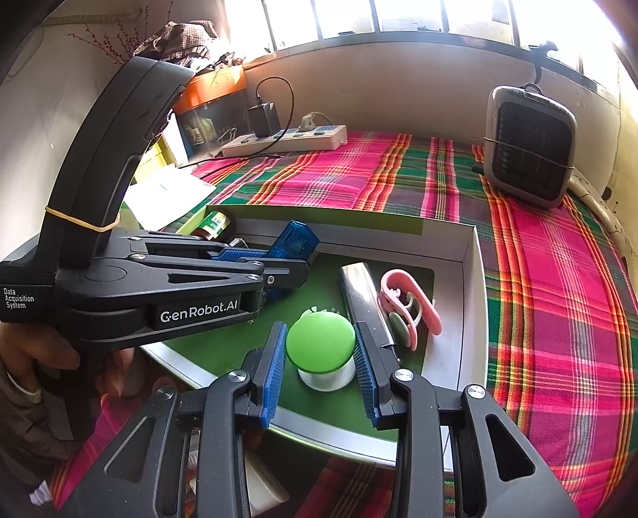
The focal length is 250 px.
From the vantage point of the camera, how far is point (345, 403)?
0.115 meters

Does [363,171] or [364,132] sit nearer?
[363,171]

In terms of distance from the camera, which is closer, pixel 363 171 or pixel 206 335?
pixel 206 335

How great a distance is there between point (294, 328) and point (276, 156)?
354mm

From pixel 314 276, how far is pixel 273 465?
0.428 ft

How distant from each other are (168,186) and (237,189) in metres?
0.126

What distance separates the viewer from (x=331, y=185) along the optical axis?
27.7 cm

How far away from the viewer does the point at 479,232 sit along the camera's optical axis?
0.188 meters

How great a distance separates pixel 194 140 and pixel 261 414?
0.698 meters

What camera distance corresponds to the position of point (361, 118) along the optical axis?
1.502ft

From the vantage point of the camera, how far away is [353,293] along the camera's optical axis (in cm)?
15.1

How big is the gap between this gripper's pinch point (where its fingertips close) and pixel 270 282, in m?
0.041

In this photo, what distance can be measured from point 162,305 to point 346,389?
10.0 cm

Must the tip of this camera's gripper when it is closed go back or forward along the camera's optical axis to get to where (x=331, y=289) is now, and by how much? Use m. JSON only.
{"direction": "forward", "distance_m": 0.041}

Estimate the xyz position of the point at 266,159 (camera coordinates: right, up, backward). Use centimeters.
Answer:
(-8.9, 18.8, -39.3)

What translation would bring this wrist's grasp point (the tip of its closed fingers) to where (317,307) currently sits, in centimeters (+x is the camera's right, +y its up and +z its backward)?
(-0.1, 1.0, -3.2)

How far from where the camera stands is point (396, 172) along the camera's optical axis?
281 millimetres

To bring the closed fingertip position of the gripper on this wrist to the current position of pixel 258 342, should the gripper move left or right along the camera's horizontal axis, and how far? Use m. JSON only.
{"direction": "left", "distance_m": 0.039}

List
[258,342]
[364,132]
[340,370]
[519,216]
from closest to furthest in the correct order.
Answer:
1. [340,370]
2. [258,342]
3. [519,216]
4. [364,132]

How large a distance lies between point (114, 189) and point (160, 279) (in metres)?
0.035

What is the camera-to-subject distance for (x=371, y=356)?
3.50 inches

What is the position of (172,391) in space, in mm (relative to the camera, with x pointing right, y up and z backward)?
(-49, -41, -64)

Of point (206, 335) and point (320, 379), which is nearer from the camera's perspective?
point (320, 379)

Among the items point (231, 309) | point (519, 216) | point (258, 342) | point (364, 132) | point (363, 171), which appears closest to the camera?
point (231, 309)

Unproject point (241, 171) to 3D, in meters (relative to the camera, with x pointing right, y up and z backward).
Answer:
(-0.126, 0.161, -0.376)

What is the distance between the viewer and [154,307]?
64mm

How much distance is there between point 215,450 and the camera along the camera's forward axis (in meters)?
0.044
